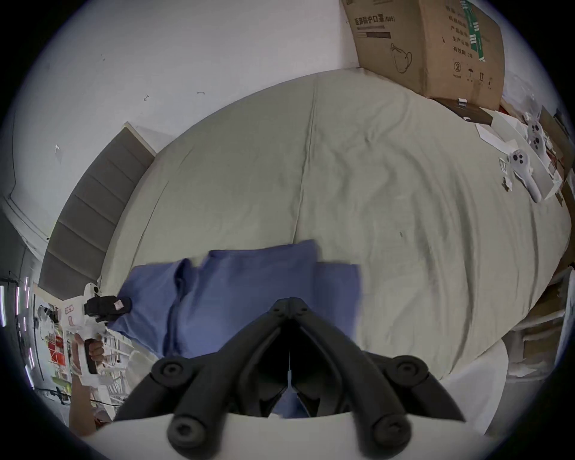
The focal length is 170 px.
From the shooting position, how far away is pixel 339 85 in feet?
1.52

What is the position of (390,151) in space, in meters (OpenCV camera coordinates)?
(0.176, -0.134, 0.238)

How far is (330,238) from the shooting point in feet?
0.67

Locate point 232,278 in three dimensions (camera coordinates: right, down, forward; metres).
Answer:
(-0.072, 0.062, 0.210)

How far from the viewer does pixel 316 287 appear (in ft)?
0.59

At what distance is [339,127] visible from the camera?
1.022ft

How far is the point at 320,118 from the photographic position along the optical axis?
353 mm

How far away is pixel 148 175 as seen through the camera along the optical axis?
0.71 metres

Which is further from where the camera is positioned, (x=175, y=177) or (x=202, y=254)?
(x=175, y=177)

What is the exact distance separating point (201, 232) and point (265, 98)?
665 millimetres

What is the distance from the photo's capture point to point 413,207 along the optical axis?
0.602 ft

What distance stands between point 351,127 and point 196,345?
47.4cm

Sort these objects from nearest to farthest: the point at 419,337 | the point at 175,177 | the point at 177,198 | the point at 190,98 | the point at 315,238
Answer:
the point at 419,337, the point at 315,238, the point at 177,198, the point at 175,177, the point at 190,98

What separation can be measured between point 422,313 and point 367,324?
0.204ft

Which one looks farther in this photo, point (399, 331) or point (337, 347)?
point (399, 331)

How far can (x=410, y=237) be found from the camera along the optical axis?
16.9 cm

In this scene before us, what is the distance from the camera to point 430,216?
0.17 m

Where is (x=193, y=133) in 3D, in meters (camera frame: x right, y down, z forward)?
(-0.498, -0.518, 0.721)

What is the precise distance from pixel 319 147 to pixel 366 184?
0.13 metres

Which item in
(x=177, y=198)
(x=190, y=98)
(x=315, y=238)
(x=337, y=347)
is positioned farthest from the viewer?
(x=190, y=98)

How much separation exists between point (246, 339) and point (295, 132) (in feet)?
1.31

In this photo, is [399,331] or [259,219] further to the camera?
[259,219]

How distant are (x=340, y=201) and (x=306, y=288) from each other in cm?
12.6
